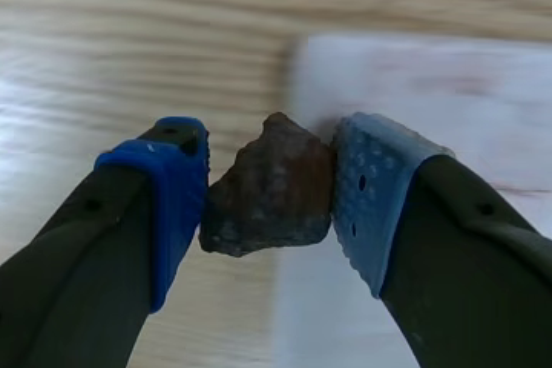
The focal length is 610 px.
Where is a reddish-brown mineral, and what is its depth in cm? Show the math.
Position in the image: (273, 198)
Edge pixels: (263, 248), (273, 113)
Span in the image = √((273 - 263)² + (248 - 113)²) = 135 px
Actual span ≈ 3.0 cm
Distance = focal length · actual span / span in the image = 610 · 3.0 / 135 = 13.6 cm
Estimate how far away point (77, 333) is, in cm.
8.4
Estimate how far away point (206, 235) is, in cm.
13.6
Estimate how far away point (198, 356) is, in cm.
16.4
